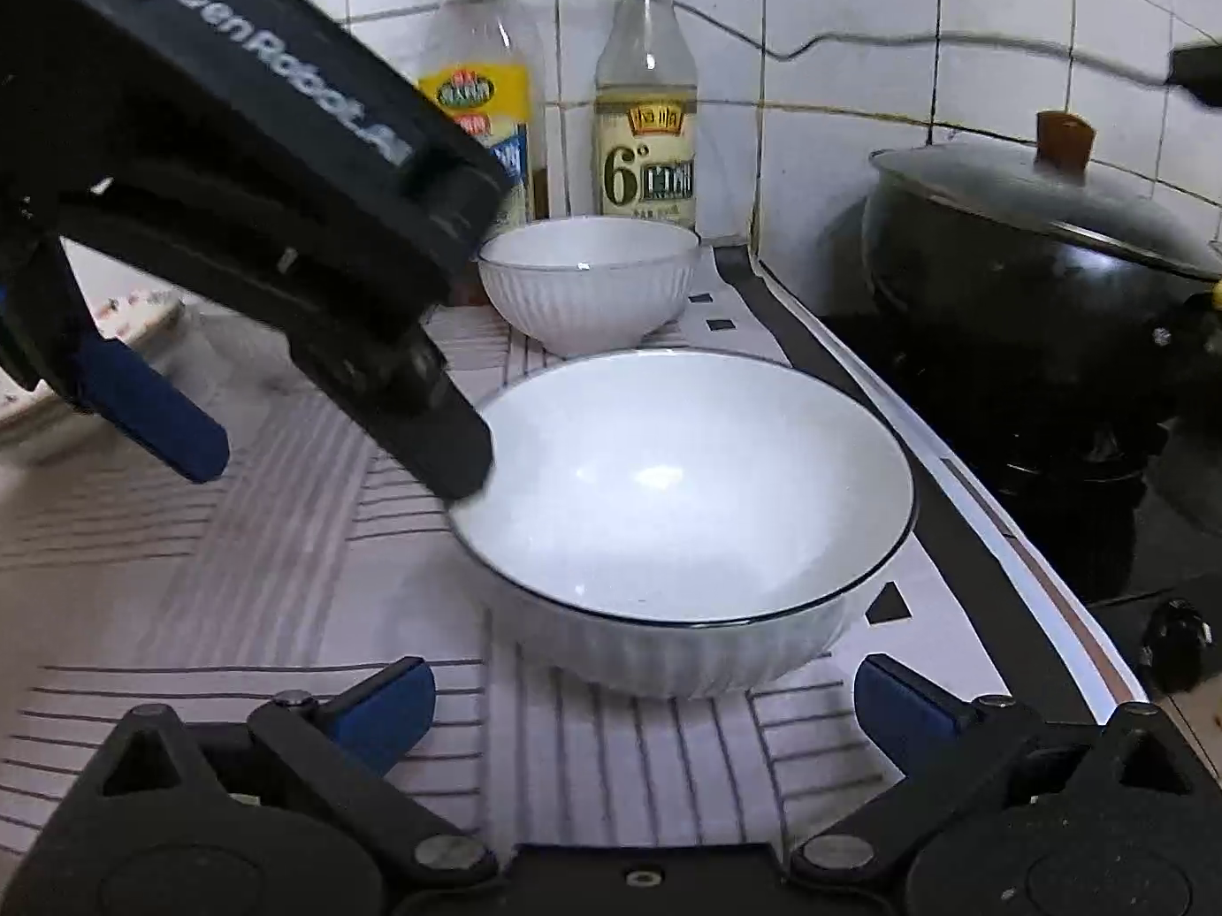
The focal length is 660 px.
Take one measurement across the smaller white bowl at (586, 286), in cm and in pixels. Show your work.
Actual size ≈ 9.8 cm
Opposite edges: (484, 286), (688, 286)
Size in the image = 688 - 484 = 204 px
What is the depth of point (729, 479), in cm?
20.2
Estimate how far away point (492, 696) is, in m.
0.17
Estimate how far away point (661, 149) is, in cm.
34.2
